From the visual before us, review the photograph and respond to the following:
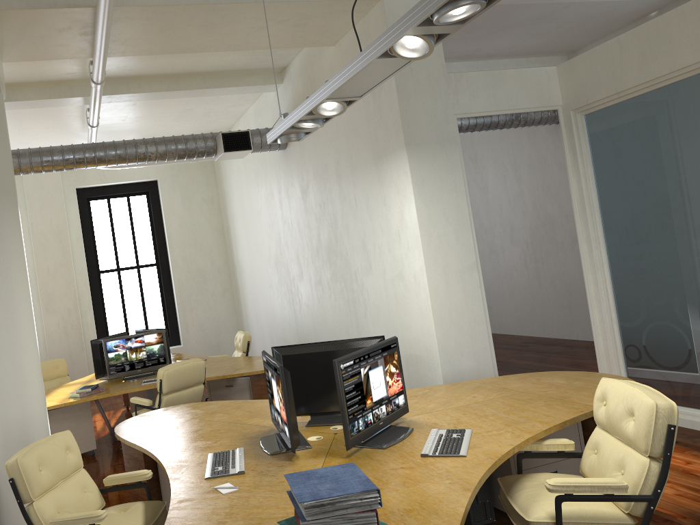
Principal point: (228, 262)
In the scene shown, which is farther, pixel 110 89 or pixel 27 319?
pixel 110 89

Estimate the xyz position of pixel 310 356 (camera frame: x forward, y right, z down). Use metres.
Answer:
(4.22, 0.57, 0.65)

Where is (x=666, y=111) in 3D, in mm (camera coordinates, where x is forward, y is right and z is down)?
(5024, 3630, -1255)

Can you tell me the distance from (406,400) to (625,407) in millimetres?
1284

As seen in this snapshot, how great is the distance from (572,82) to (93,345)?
610 cm

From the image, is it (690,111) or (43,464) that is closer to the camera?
(43,464)

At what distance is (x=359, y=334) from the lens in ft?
22.6

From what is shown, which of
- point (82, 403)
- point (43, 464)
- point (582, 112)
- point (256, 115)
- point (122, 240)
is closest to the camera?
point (43, 464)

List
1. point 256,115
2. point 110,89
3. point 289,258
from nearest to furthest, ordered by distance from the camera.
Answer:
point 110,89 → point 289,258 → point 256,115

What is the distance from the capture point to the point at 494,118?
9041 mm

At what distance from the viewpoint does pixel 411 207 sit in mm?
5531

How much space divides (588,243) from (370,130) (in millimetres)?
2362

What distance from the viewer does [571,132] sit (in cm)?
588

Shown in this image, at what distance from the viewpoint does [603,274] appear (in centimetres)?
578

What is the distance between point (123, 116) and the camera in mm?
9040

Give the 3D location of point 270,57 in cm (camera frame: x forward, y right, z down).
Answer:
(745, 51, -252)

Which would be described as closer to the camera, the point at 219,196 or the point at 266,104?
the point at 266,104

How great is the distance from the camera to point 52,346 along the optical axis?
36.1 ft

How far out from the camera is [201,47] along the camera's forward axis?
237 inches

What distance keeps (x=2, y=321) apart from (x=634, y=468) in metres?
4.22

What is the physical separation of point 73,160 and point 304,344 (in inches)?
175

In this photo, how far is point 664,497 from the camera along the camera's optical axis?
3.94 metres

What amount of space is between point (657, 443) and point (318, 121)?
9.31 ft
